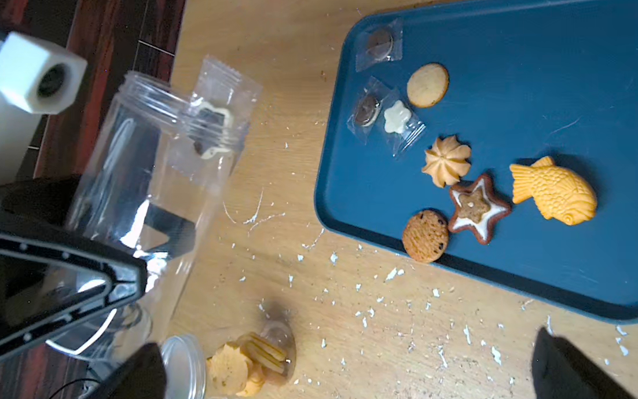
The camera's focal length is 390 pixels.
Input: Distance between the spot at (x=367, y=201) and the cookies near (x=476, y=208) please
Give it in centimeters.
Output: ~11.8 cm
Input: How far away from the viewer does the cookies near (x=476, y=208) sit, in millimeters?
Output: Around 299 mm.
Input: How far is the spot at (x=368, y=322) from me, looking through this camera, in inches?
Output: Close to 15.1 in.
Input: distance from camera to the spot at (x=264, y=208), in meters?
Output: I'd estimate 0.504 m.
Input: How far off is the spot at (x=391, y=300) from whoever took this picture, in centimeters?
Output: The camera is 36.8 cm from the spot at (x=391, y=300).
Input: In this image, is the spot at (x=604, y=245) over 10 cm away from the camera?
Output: Yes
